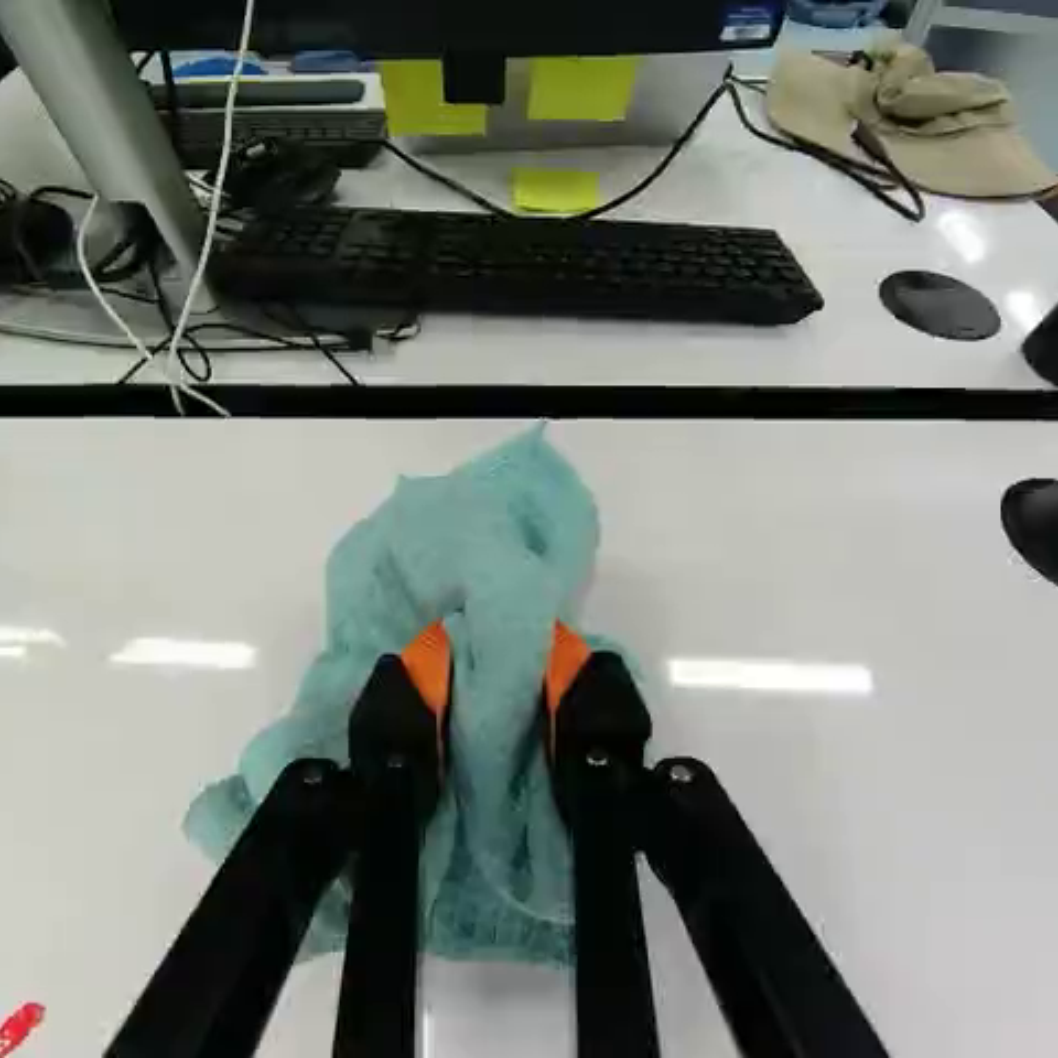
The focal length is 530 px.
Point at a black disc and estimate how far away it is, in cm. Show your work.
Location: (940, 307)
Edge pixels: (880, 286), (999, 325)
Size in the image = √((999 − 880)² + (325 − 286)²) = 125 px
Actual size ≈ 9.0 cm
Depth = focal length × actual size / size in the image = 530 × 9.0 / 125 = 38.2 cm
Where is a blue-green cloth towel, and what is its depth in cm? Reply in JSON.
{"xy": [483, 549], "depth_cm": 17.1}
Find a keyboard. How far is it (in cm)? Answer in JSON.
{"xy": [459, 263], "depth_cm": 38.0}
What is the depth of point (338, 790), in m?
0.121
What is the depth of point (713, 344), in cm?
37.8
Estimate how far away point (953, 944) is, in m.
0.192
